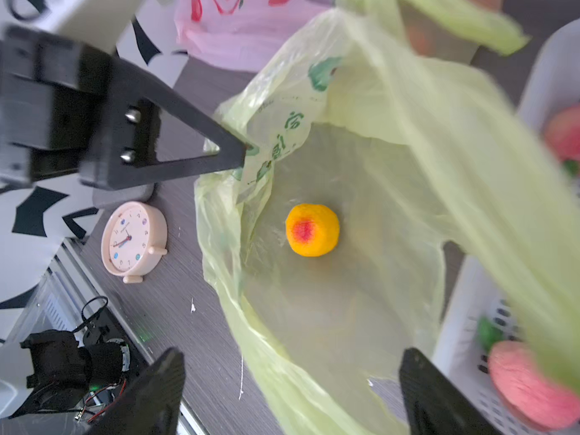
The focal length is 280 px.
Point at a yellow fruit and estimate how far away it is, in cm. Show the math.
Position in the image: (313, 225)
Edges: (286, 230), (339, 230)
Span in pixels = 339 − 286 = 53 px
Actual span ≈ 6.8 cm
Depth = focal length × actual span ÷ span in pixels = 280 × 6.8 ÷ 53 = 35.9 cm
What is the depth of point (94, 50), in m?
0.13
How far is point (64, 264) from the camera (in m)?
0.60
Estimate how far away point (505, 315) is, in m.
0.29
